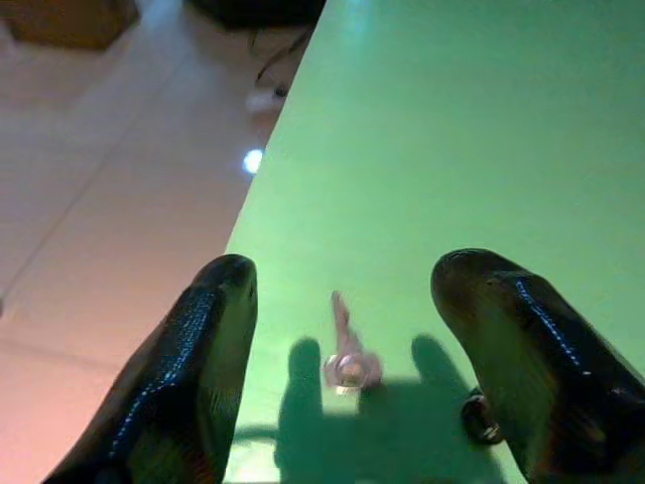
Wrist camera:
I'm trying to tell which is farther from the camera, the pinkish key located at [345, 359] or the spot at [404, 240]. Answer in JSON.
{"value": "spot at [404, 240]"}
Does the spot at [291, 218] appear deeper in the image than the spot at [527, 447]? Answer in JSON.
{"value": true}
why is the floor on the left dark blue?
it isn't, it's pale pinkish beige
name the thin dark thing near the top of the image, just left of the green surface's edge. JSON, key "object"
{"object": "cable"}
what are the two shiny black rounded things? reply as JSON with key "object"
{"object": "gripper fingers"}
